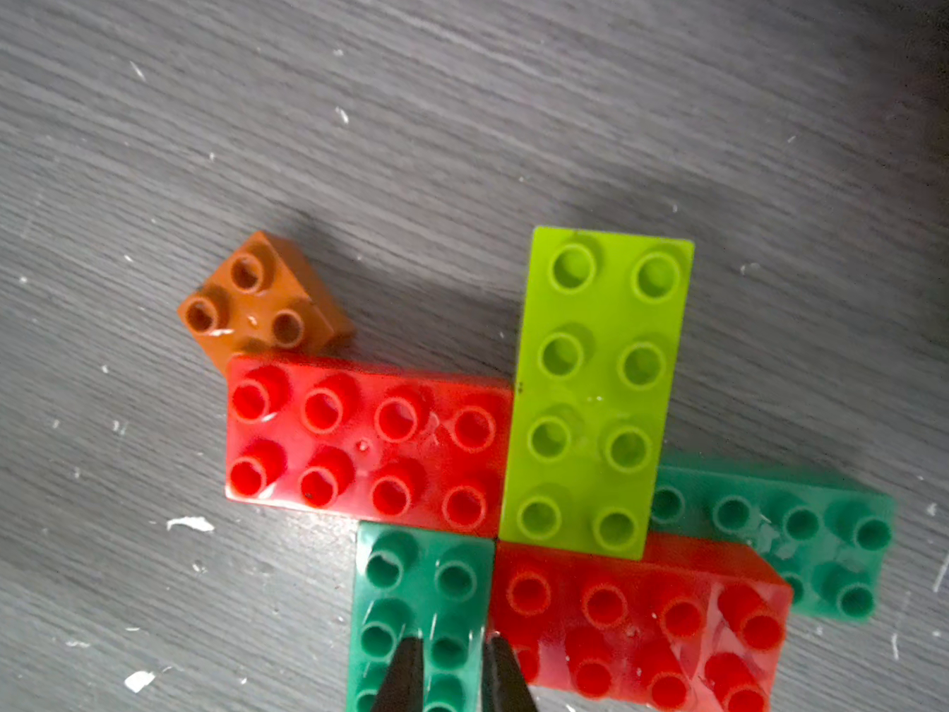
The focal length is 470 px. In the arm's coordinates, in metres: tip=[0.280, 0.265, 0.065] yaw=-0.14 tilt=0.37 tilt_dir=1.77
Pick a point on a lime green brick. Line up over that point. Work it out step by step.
Lime green brick: at (597, 394)
Going straight down, the gripper lands at: (469, 632)
Offset right in the picture ≈ 0.025 m
Offset up in the picture ≈ 0.049 m
Picture right, in the arm's axes = (cos(yaw), sin(yaw)) = (cos(-0.14), sin(-0.14)) = (0.990, -0.140)
Picture up, in the arm's axes = (-sin(yaw), cos(yaw)) = (0.140, 0.990)
Move = offset right × picture right + offset up × picture up = 0.025 × (0.990, -0.140) + 0.049 × (0.140, 0.990) = (0.032, 0.045) m
Goal = tip + move = (0.280, 0.265) + (0.032, 0.045) = (0.312, 0.310) m
Length of the move = √(0.032² + 0.045²) = 0.055 m
Lined up before moving (within 0.02 m)? 0.055 ≥ 0.02, so no
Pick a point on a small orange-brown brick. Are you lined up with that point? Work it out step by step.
Small orange-brown brick: at (262, 297)
Going straight down, the gripper lands at: (469, 632)
Offset right in the picture ≈ -0.057 m
Offset up in the picture ≈ 0.068 m
Picture right, in the arm's axes = (cos(yaw), sin(yaw)) = (cos(-0.14), sin(-0.14)) = (0.990, -0.140)
Picture up, in the arm's axes = (-sin(yaw), cos(yaw)) = (0.140, 0.990)
Move = offset right × picture right + offset up × picture up = -0.057 × (0.990, -0.140) + 0.068 × (0.140, 0.990) = (-0.047, 0.075) m
Goal = tip + move = (0.280, 0.265) + (-0.047, 0.075) = (0.233, 0.340) m
Length of the move = √((-0.047)² + 0.075²) = 0.089 m
Lined up (within 0.02 m)? 0.089 ≥ 0.02, so no
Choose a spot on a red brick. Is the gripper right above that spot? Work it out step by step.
Red brick: at (366, 445)
Going straight down, the gripper lands at: (469, 632)
Offset right in the picture ≈ -0.024 m
Offset up in the picture ≈ 0.036 m
Picture right, in the arm's axes = (cos(yaw), sin(yaw)) = (cos(-0.14), sin(-0.14)) = (0.990, -0.140)
Picture up, in the arm's axes = (-sin(yaw), cos(yaw)) = (0.140, 0.990)
Move = offset right × picture right + offset up × picture up = -0.024 × (0.990, -0.140) + 0.036 × (0.140, 0.990) = (-0.019, 0.039) m
Goal = tip + move = (0.280, 0.265) + (-0.019, 0.039) = (0.261, 0.304) m
Length of the move = √((-0.019)² + 0.039²) = 0.043 m
Lined up (within 0.02 m)? 0.043 ≥ 0.02, so no
